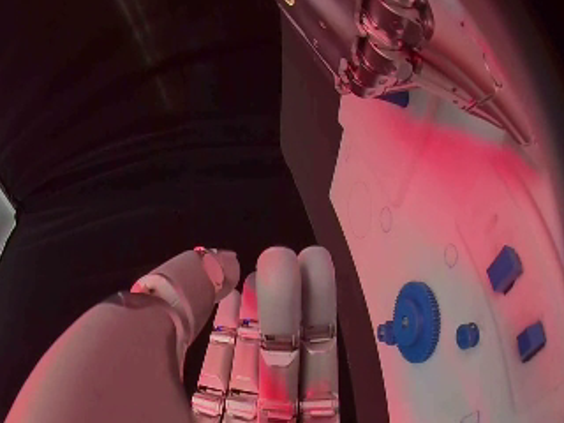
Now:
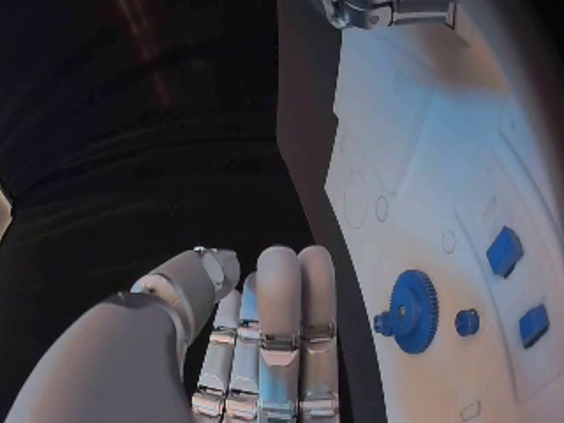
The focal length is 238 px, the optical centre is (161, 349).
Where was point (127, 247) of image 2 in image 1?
[132, 252]
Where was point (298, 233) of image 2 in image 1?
[301, 237]
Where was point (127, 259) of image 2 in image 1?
[132, 264]
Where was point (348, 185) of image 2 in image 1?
[352, 194]
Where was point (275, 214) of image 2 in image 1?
[279, 218]
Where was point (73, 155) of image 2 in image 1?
[76, 160]
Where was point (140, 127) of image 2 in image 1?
[143, 132]
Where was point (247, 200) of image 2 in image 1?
[251, 204]
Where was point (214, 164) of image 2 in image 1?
[217, 169]
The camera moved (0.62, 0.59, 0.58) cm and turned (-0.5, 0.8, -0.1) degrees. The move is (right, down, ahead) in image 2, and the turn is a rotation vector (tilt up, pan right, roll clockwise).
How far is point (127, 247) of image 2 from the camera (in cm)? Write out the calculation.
In image 1: (132, 252)
Lens distortion: too large to triangulate
Depth: about 98.6 cm
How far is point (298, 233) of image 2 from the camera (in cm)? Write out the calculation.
In image 1: (301, 237)
Lens distortion: too large to triangulate
Depth: about 72.4 cm
